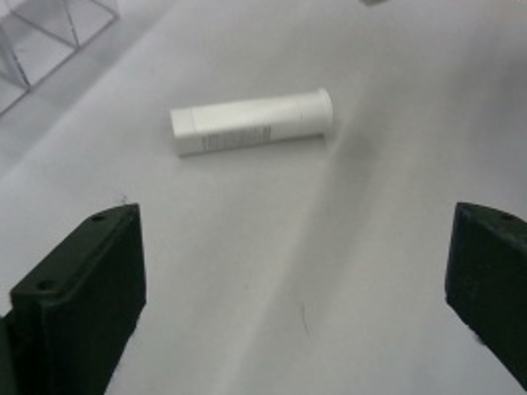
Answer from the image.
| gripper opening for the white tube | 2.4 cm. |
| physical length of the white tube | 8.7 cm. |
